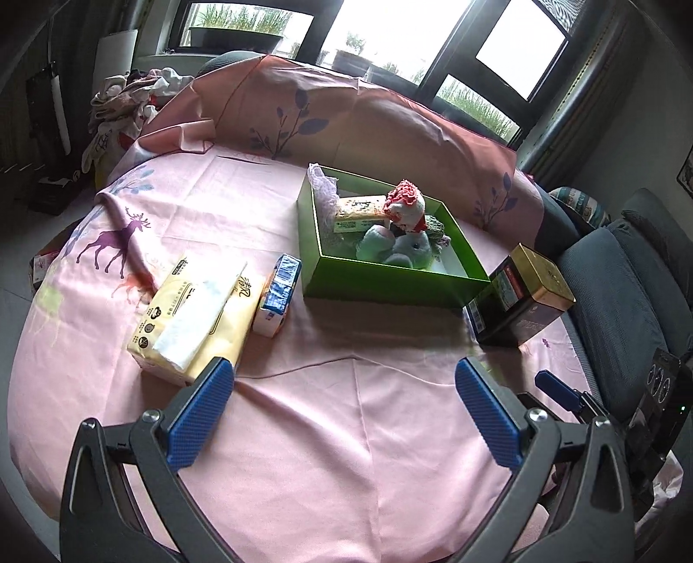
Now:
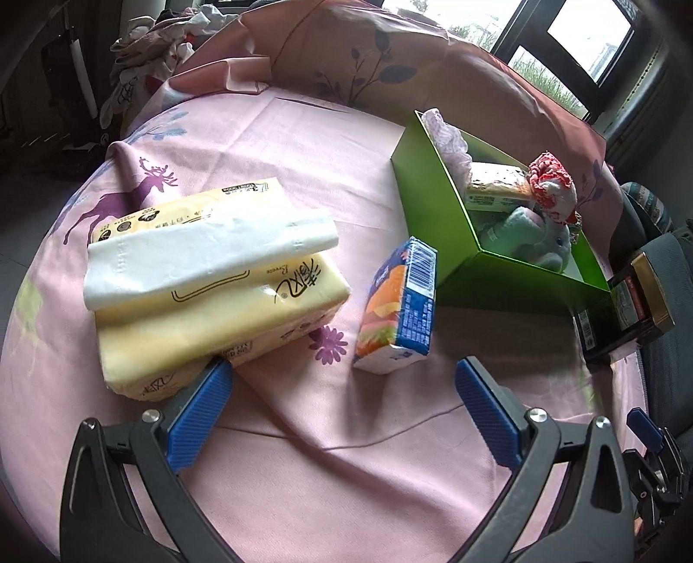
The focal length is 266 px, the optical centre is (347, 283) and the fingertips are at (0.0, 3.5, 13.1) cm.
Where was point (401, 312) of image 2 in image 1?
[268, 292]
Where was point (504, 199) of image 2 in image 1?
[363, 222]
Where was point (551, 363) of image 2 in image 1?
[428, 341]
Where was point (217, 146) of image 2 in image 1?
[175, 200]
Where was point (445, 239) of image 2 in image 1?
[311, 254]
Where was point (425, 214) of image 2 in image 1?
[306, 239]
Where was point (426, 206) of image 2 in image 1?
[307, 234]
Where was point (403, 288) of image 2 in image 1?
[272, 281]
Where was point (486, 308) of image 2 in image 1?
[357, 300]
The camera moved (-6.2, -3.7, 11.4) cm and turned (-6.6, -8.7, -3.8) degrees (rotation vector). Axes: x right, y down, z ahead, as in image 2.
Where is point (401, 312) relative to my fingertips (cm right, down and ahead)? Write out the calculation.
In image 1: (268, 292)
Lens distortion: small
Without the rotation = (268, 292) rotated by (6.6, 8.7, 3.8) degrees = (311, 258)
Parallax in x = 311 − 401 = -90 px
Pixels from centre = 311 − 347 = -36 px
Depth = (focal length × move right − pixels from centre × move ahead) / parallax = (266 × (-6.2) − (-36) × 11.4) / (-90) = (-1649.2 − (-410.4)) / (-90) = -1238.8 / (-90) = 13.8 cm
Right of the camera = (x − centre x) × depth / focal length = (401 − 347) × 13.8 / 266 = 2.8 cm
Down from the camera = (y − centre y) × depth / focal length = (312 − 283) × 13.8 / 266 = 1.5 cm
Offset = (right, down, depth) − fingertips = (2.8, 1.5, 13.8) − (0.0, 3.5, 13.1) = (2.8, -2.0, 0.7) cm
Between the fingers? maybe
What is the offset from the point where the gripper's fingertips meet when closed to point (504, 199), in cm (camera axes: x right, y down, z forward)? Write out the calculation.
In image 1: (363, 222)
Lens distortion: too large to triangulate
Depth ≈ 19.6 cm
Right of the camera ≈ 13.8 cm
Down from the camera ≈ -7.4 cm
Offset = (right, down, depth) − fingertips = (13.8, -7.4, 19.6) − (0.0, 3.5, 13.1) = (13.8, -10.9, 6.5) cm
Between the fingers? no
